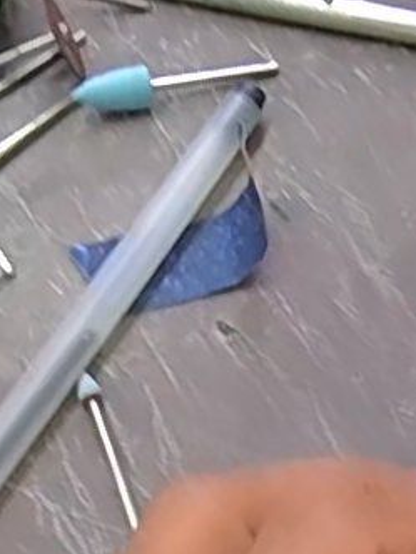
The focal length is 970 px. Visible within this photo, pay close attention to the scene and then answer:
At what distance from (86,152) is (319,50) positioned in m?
0.065

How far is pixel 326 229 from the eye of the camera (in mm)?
218

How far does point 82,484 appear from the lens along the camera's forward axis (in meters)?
0.190

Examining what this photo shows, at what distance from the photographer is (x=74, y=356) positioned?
20.0 centimetres

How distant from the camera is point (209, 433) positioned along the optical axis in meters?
0.194

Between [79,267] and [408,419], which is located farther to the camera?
[79,267]

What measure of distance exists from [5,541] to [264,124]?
11.3 cm

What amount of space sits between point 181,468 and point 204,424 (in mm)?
10

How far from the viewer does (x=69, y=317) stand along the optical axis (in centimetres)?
21.0

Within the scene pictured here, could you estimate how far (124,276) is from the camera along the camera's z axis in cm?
21.2

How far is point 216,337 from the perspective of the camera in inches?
8.10

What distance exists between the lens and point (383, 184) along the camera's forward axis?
0.223 metres

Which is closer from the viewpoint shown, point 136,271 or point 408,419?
point 408,419

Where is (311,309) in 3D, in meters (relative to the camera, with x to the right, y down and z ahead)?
(0.022, 0.007, 0.207)

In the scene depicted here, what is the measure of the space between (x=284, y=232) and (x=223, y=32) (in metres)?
0.065

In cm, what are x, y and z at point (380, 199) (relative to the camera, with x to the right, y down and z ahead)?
(4.0, -1.8, 22.1)

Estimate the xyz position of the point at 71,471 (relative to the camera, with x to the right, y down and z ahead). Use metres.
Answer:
(-0.027, 0.038, 0.192)

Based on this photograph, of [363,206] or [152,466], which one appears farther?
[363,206]

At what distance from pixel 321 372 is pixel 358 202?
0.045 meters

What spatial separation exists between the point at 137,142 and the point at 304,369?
73 mm

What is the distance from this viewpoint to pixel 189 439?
19.4cm
